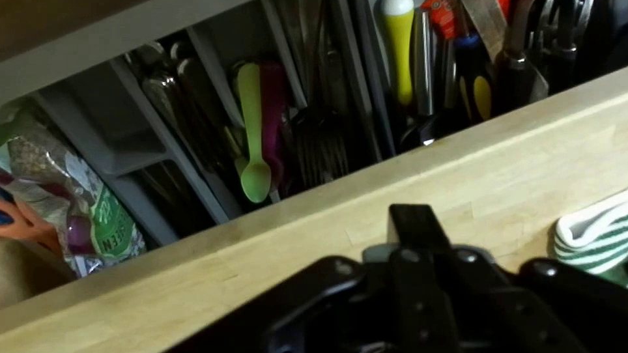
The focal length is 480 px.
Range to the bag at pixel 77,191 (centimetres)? 40.5 centimetres or so.
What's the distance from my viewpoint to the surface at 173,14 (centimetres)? The surface at 173,14 sits about 24.4 centimetres away.
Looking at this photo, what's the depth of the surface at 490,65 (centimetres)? It's 43.3 centimetres away.
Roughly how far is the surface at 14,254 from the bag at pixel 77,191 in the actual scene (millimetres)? I'd say 178 millimetres.
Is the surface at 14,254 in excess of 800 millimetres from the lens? no
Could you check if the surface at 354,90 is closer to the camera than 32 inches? yes
